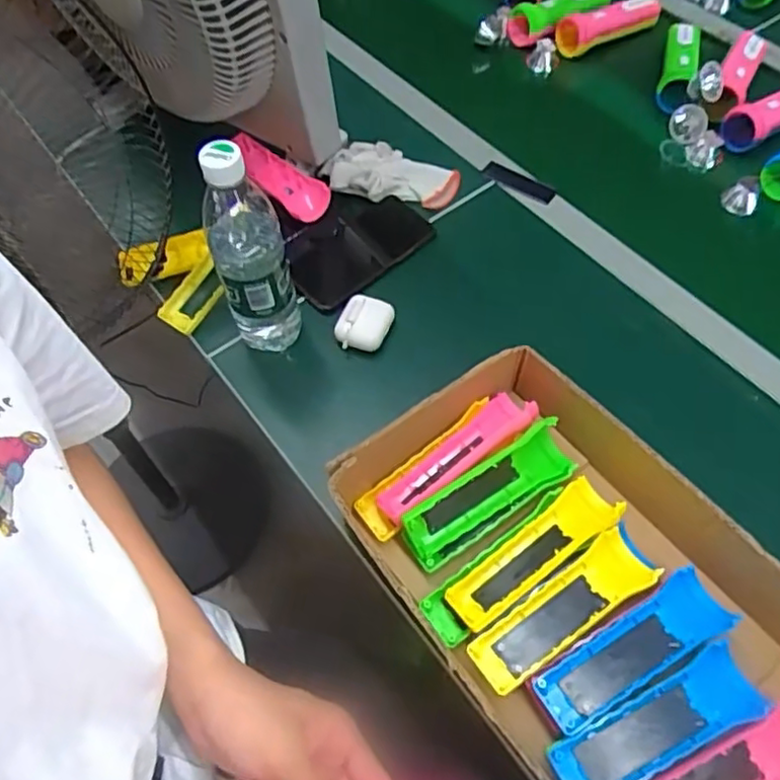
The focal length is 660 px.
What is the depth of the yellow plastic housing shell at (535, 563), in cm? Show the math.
Endpoints: (454, 613), (600, 496)
Real span ≈ 14.9 cm
Span in the image = √((600 - 454)² + (613 - 496)²) = 187 px
Distance = focal length × real span / span in the image = 660 × 14.9 / 187 = 52.6 cm
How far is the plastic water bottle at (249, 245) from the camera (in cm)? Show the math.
Endpoints: (219, 139), (273, 352)
Real span ≈ 19.3 cm
Span in the image = √((273 - 219)² + (352 - 139)²) = 220 px
Distance = focal length × real span / span in the image = 660 × 19.3 / 220 = 57.9 cm
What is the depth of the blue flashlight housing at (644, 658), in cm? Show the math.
Endpoints: (545, 710), (712, 596)
Real span ≈ 14.8 cm
Span in the image = √((712 - 545)² + (710 - 596)²) = 202 px
Distance = focal length × real span / span in the image = 660 × 14.8 / 202 = 48.4 cm
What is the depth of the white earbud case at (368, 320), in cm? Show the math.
Endpoints: (370, 296), (345, 349)
Real span ≈ 5.9 cm
Span in the image = √((370 - 345)² + (349 - 296)²) = 59 px
Distance = focal length × real span / span in the image = 660 × 5.9 / 59 = 66.0 cm
